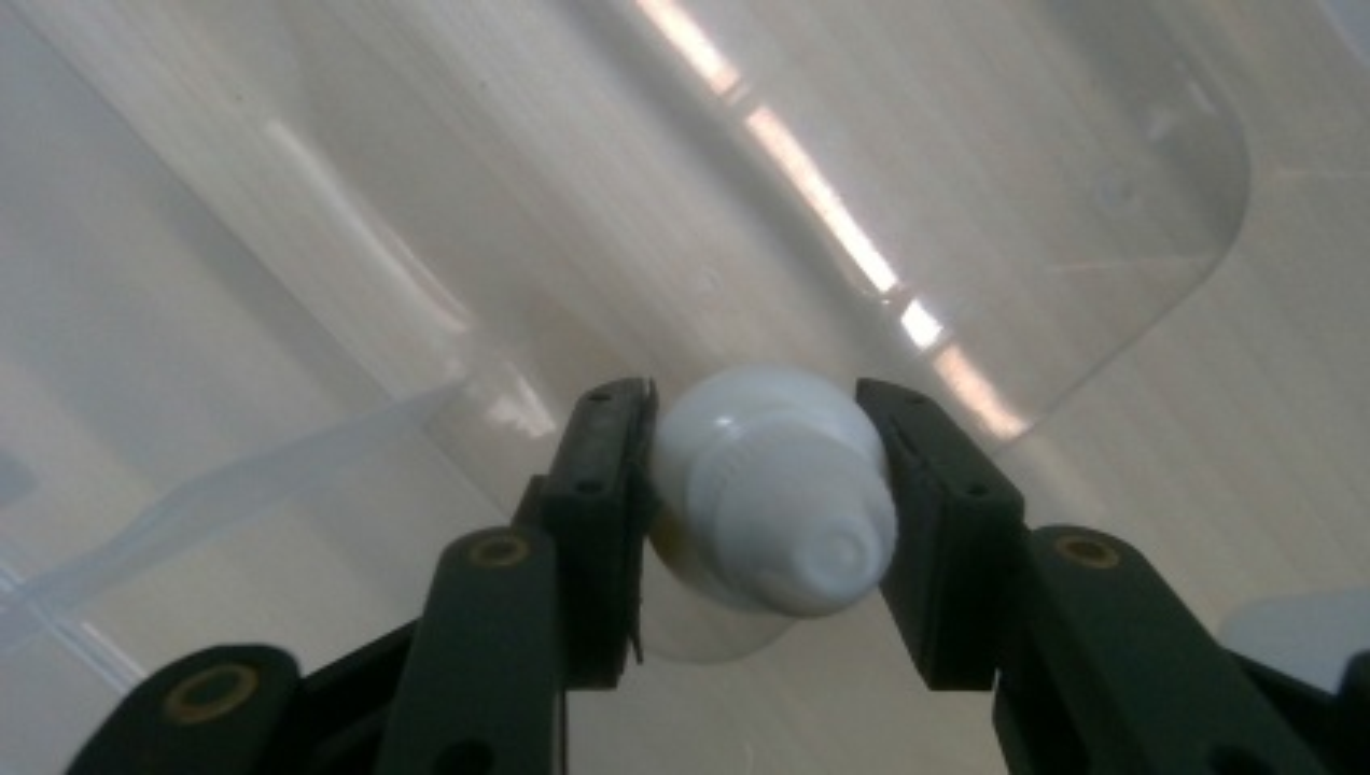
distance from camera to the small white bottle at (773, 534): 2.8 inches
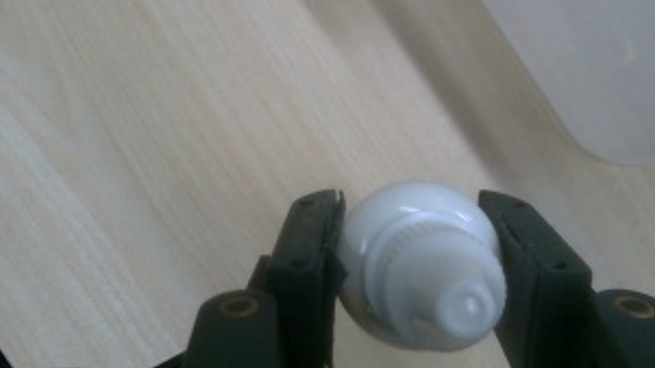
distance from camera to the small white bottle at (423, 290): 2.8 inches
